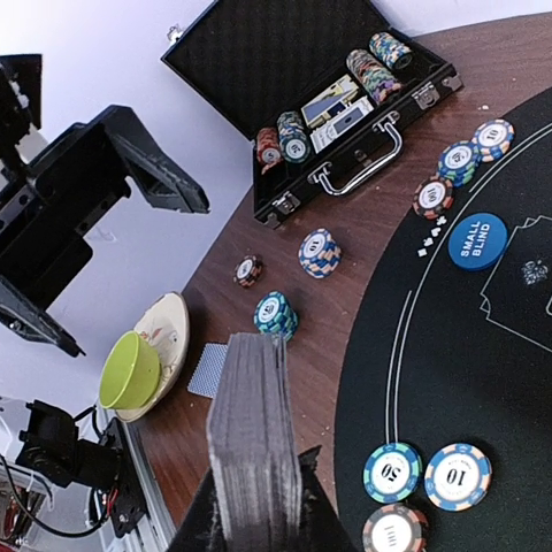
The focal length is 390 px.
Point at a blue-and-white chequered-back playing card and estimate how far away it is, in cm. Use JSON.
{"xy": [205, 382], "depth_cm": 42.6}
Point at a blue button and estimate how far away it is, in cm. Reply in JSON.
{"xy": [477, 242], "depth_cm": 25.5}
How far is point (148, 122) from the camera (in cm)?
57.1
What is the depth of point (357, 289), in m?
0.34
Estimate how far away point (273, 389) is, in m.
0.09
